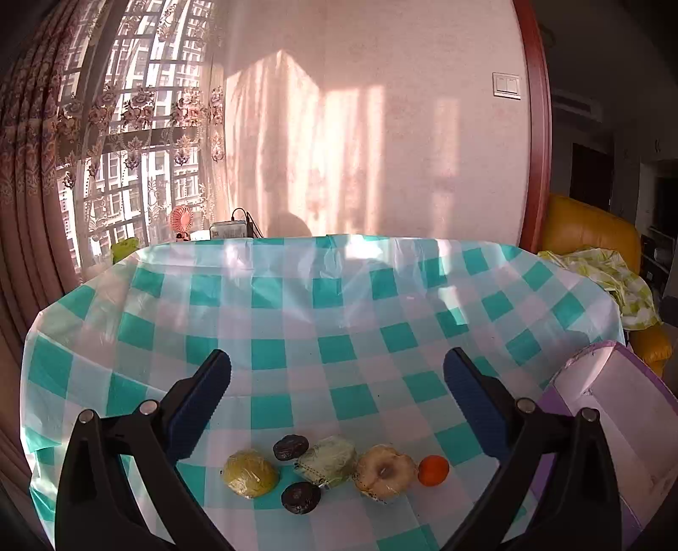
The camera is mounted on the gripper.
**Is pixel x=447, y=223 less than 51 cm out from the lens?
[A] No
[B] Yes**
A

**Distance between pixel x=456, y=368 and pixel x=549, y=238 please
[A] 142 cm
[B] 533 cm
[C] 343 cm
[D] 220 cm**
A

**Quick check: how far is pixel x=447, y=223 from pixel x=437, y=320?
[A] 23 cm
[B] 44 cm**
B

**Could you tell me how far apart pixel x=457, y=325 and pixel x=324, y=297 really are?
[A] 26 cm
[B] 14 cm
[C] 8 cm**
A

